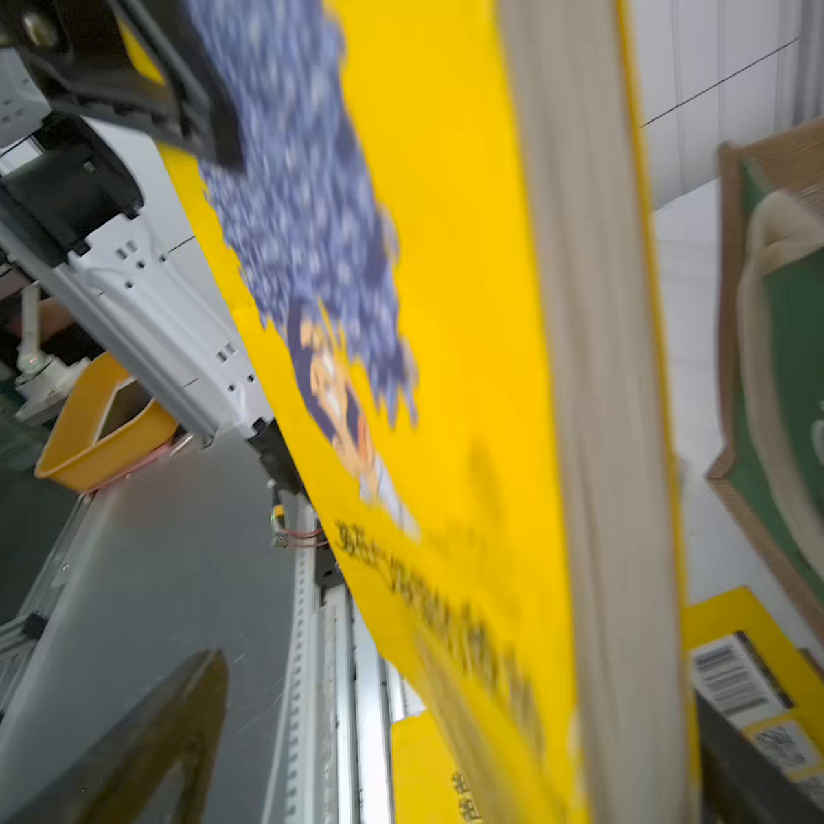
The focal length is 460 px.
Pointing the fingers straight at the yellow-covered book seen at (421, 230) calls for a shift of 0 centimeters left and 8 centimeters up.
